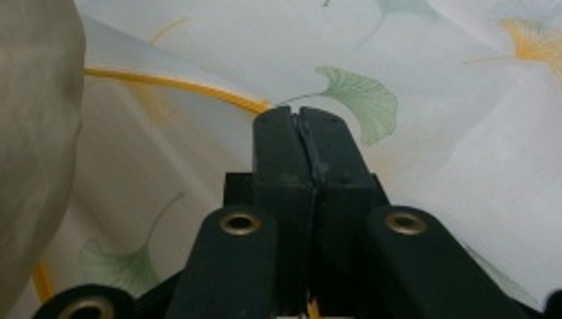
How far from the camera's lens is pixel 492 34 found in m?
0.266

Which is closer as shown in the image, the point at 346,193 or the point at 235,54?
the point at 346,193

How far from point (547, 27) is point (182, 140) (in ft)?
0.687

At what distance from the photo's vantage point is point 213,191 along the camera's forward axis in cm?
22.4

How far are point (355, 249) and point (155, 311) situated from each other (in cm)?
3.3

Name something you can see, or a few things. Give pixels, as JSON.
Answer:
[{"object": "thin yellow cord", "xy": [162, 80]}]

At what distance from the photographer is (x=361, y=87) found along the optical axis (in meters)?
0.250

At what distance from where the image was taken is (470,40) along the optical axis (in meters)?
0.264

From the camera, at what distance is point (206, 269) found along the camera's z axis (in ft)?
0.208

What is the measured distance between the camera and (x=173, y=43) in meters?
0.261

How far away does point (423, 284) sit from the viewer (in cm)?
6.1

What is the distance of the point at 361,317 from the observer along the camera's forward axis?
0.081 meters

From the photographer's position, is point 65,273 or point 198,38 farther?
point 198,38

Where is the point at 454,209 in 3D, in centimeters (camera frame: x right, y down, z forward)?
(7.7, 2.2, 22.2)

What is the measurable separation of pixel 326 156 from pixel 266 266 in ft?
0.101

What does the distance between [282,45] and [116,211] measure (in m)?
0.123

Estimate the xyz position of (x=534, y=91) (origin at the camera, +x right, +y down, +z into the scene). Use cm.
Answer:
(12.9, -3.5, 25.0)

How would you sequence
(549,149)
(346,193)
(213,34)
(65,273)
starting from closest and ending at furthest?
(346,193), (65,273), (549,149), (213,34)
